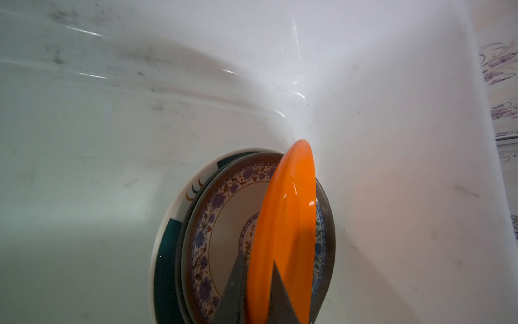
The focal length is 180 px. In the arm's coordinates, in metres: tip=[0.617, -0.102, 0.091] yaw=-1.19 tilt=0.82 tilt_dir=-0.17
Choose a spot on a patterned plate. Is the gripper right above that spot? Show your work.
Patterned plate: pixel (224, 224)
Where the gripper would land: (220, 240)
Error right in the image ≈ 0.003 m
Error up in the image ≈ 0.012 m
Image right, in the arm's axes = (cos(yaw), sin(yaw)) = (cos(-1.19), sin(-1.19)) = (0.372, -0.928)
Image up, in the arm's axes = (-sin(yaw), cos(yaw)) = (0.928, 0.372)
Move = error right × image right + error up × image up = 0.003 × (0.372, -0.928) + 0.012 × (0.928, 0.372) = (0.012, 0.002) m
Target = tip + move = (0.617, -0.102) + (0.012, 0.002) = (0.629, -0.100) m
Distance to move = √(0.012² + 0.002²) = 0.012 m
Lined up (within 0.02 m)? 0.012 < 0.02, so yes
